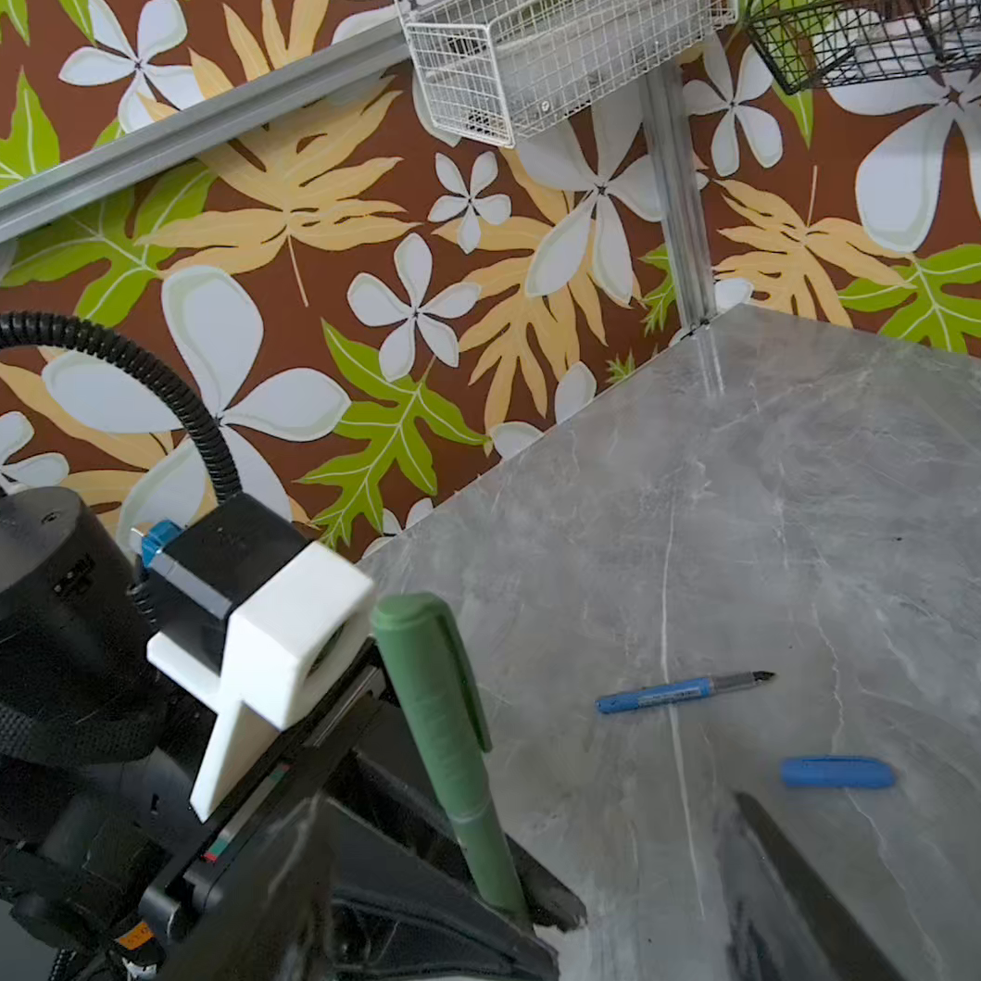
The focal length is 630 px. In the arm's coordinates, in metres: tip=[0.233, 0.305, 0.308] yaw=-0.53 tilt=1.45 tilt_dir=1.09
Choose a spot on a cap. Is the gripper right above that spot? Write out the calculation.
Cap: at (429, 673)
Going straight down, the gripper lands: below the image
Offset right in the image: about -0.018 m
Offset up in the image: about 0.032 m
Image right, in the arm's axes = (cos(yaw), sin(yaw)) = (cos(-0.53), sin(-0.53)) = (0.863, -0.506)
Image up, in the arm's axes = (-sin(yaw), cos(yaw)) = (0.506, 0.863)
Move = offset right * image right + offset up * image up = -0.018 * (0.863, -0.506) + 0.032 * (0.506, 0.863) = (0.001, 0.037) m
Goal = tip + move = (0.233, 0.305) + (0.001, 0.037) = (0.234, 0.342) m
Length of the move = sqrt(0.001^2 + 0.037^2) = 0.037 m
Lined up (within 0.02 m)? 0.037 >= 0.02, so no
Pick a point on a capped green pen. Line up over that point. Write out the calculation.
Capped green pen: at (447, 740)
Going straight down, the gripper lands: below the image
Offset right in the image: about -0.021 m
Offset up in the image: about 0.033 m
Image right, in the arm's axes = (cos(yaw), sin(yaw)) = (cos(-0.53), sin(-0.53)) = (0.863, -0.506)
Image up, in the arm's axes = (-sin(yaw), cos(yaw)) = (0.506, 0.863)
Move = offset right * image right + offset up * image up = -0.021 * (0.863, -0.506) + 0.033 * (0.506, 0.863) = (-0.001, 0.039) m
Goal = tip + move = (0.233, 0.305) + (-0.001, 0.039) = (0.232, 0.344) m
Length of the move = sqrt((-0.001)^2 + 0.039^2) = 0.039 m
Lined up already (within 0.02 m)? 0.039 >= 0.02, so no
